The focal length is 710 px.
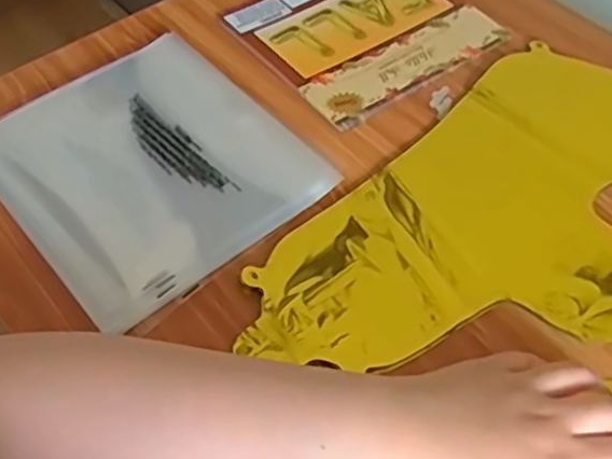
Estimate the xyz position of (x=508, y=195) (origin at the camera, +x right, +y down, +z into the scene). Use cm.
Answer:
(13.7, -2.4, 54.2)

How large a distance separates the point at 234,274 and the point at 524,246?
19.8 centimetres

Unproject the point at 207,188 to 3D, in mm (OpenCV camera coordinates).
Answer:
(-75, -31, 515)

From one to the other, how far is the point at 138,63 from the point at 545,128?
0.323m

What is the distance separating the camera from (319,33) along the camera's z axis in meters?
0.633

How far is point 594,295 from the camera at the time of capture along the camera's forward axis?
49.9 centimetres

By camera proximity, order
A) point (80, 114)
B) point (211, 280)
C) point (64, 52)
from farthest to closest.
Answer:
point (64, 52), point (80, 114), point (211, 280)

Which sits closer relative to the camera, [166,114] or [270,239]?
[270,239]

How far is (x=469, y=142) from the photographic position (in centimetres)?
57.0

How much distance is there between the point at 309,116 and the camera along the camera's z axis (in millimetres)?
569

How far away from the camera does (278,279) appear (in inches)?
18.63

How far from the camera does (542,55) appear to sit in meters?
0.634

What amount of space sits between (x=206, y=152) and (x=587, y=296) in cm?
27.5

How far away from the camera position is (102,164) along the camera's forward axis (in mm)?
518

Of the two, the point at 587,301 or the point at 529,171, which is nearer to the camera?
the point at 587,301

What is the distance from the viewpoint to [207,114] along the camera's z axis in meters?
0.553

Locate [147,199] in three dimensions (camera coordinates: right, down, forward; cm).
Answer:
(-11.8, -2.2, 50.3)

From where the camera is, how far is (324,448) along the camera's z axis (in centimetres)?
36.2

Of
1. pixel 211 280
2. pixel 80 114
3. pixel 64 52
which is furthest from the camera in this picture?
pixel 64 52

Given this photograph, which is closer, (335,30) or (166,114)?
(166,114)

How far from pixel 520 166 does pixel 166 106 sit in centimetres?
27.0

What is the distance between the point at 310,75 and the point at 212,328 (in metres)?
0.245

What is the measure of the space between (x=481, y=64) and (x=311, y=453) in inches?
15.38
